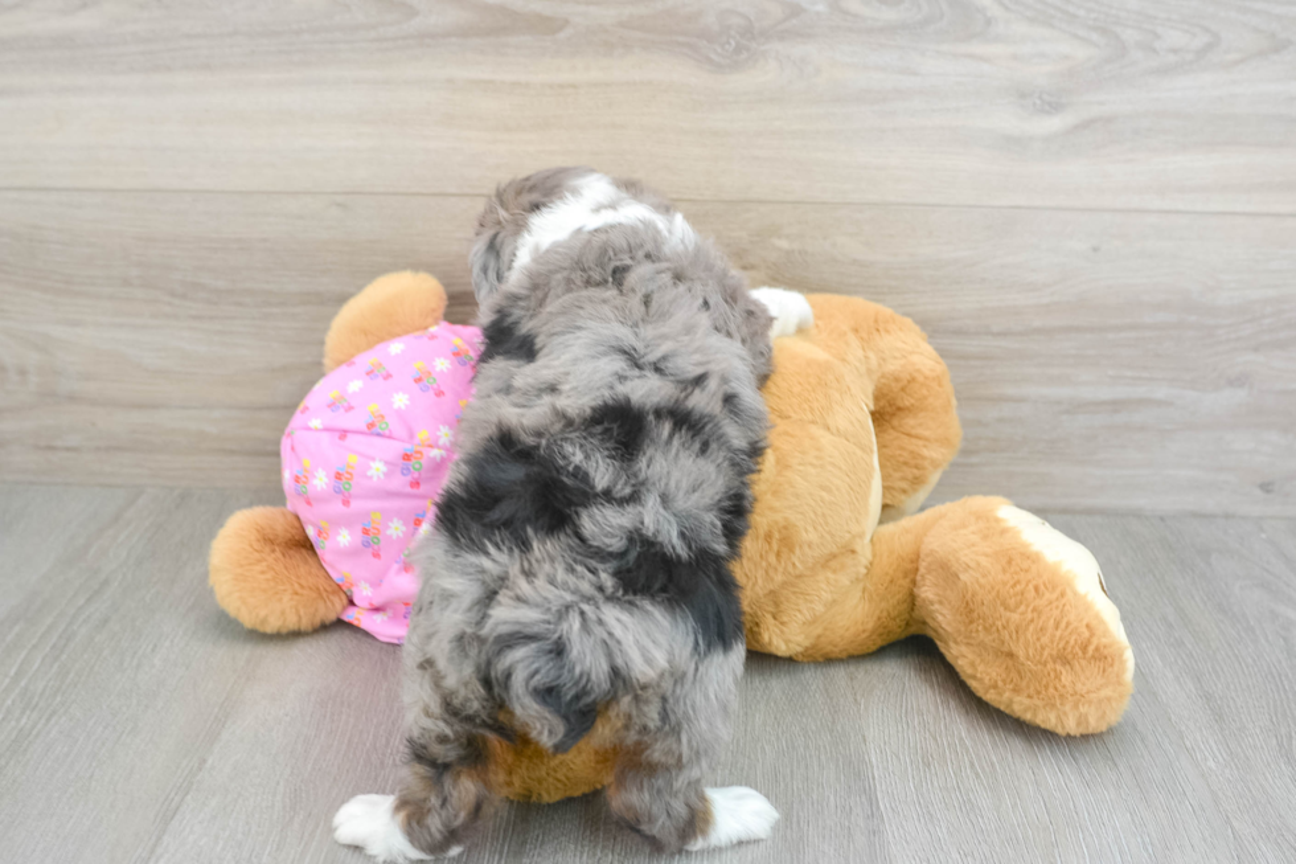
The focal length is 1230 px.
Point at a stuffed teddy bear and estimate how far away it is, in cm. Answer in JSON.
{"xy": [792, 551], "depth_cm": 63.5}
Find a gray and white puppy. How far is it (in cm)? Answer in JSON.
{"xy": [587, 518], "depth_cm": 50.9}
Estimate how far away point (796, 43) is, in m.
0.703
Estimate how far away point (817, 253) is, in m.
0.755
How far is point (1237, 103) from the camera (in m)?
0.715
